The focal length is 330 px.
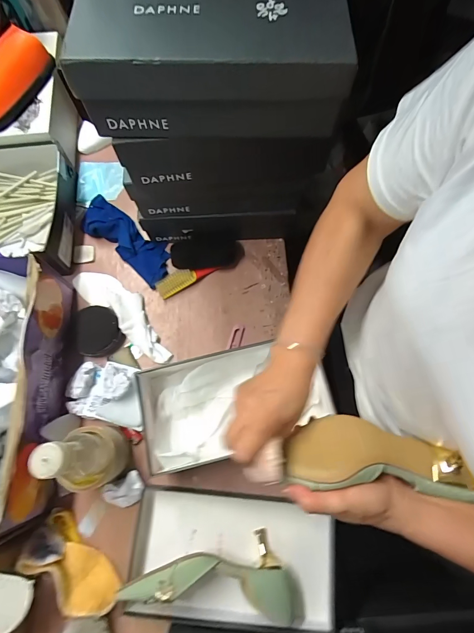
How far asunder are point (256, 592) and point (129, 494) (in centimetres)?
23.2

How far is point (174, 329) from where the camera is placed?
63.6cm

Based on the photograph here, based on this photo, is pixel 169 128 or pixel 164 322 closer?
pixel 169 128

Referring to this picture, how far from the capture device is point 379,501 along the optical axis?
1.021 feet

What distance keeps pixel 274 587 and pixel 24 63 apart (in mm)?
1006

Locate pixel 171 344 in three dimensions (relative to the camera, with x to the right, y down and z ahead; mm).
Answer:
(-124, 53, 625)

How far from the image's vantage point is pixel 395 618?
52.3cm

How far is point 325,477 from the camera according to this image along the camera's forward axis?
1.052ft

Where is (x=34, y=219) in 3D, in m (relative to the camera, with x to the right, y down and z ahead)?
(-0.418, -0.202, 0.680)

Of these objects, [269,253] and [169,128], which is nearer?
[169,128]

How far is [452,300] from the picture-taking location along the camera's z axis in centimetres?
22.3

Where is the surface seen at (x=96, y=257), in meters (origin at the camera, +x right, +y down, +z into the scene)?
(-0.286, -0.121, 0.670)

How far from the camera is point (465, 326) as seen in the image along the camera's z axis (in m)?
0.219

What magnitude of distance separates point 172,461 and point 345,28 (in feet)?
1.933

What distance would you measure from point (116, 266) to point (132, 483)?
0.401 meters

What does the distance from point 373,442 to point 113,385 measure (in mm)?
424

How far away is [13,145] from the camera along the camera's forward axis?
0.636 metres

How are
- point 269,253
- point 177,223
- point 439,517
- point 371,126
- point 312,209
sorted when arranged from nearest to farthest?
point 439,517
point 177,223
point 269,253
point 371,126
point 312,209

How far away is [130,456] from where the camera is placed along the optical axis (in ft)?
1.833

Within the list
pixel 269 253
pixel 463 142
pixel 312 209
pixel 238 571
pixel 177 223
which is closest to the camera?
pixel 463 142

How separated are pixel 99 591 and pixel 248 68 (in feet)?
2.308

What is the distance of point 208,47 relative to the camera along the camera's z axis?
0.390 meters

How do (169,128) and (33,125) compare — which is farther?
(33,125)
